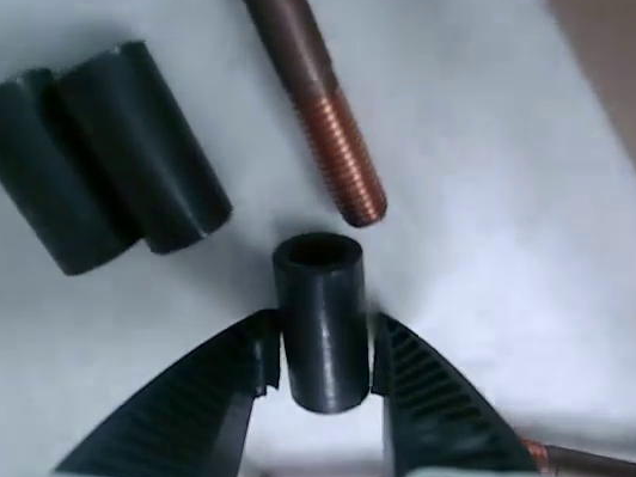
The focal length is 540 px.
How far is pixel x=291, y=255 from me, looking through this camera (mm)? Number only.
107
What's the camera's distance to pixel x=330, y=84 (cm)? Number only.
9.1
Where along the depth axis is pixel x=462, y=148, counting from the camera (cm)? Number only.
10.1
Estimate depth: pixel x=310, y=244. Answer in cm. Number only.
10.9
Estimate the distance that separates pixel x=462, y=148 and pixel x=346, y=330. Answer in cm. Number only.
4.1
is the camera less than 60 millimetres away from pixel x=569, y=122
No.
